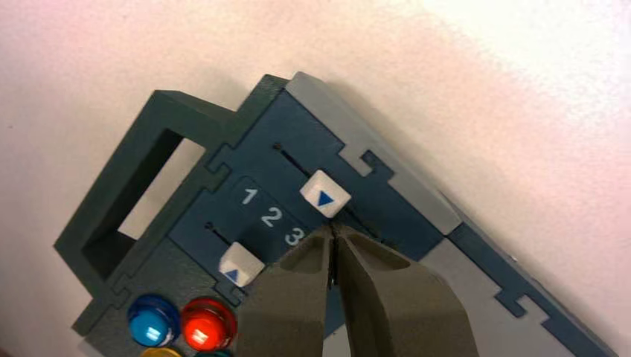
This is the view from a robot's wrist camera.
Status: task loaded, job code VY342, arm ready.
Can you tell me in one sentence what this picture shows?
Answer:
My gripper is over a dark toy-like panel that has two white sliders, printed numbers, coloured round buttons and a handle, all on a pale surface.
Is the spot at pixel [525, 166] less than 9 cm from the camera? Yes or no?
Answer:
no
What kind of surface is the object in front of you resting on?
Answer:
A plain, pale pinkish-white surface
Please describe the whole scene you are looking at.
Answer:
A dark blue and grey panel with interlocking edges lies at an angle on a pale surface. It has a handle on the left, two white sliders with blue triangles, the numbers 1, 2 and 3, and shiny round buttons including a blue one and a red one. The fingers of my gripper reach in from the bottom and cover part of the panel.
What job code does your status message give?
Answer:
VY342
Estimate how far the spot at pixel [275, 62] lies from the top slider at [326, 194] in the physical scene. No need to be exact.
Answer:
It's about 13 cm.
